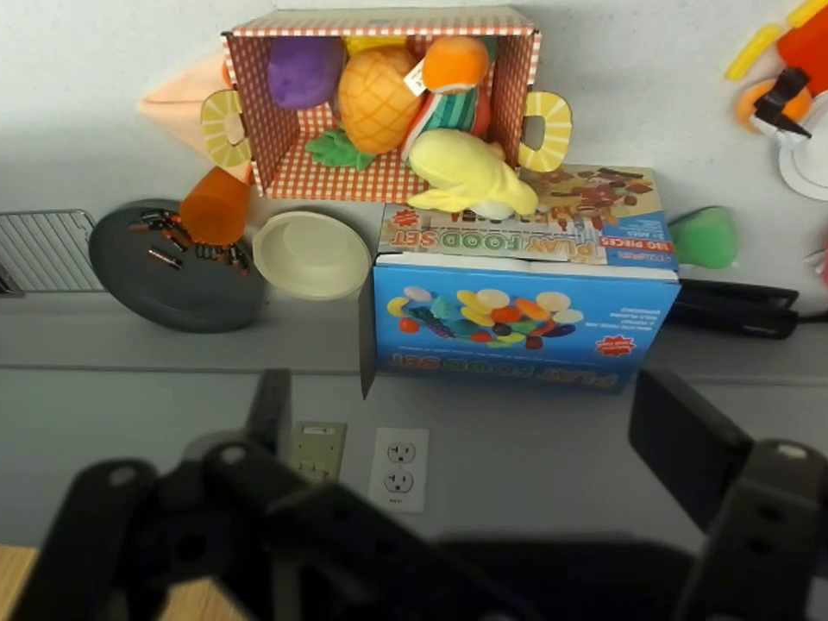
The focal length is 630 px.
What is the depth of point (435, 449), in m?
0.789
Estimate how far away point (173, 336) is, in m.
1.012
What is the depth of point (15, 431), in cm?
94.5
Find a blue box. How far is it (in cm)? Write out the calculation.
Pixel: (549, 320)
Opposite edges: (371, 280), (676, 279)
Size in the image = sqrt((676 - 371)^2 + (280 - 279)^2) = 305 px
Actual size: about 27.8 cm
Depth = focal length * actual size / size in the image = 630 * 27.8 / 305 = 57.4 cm
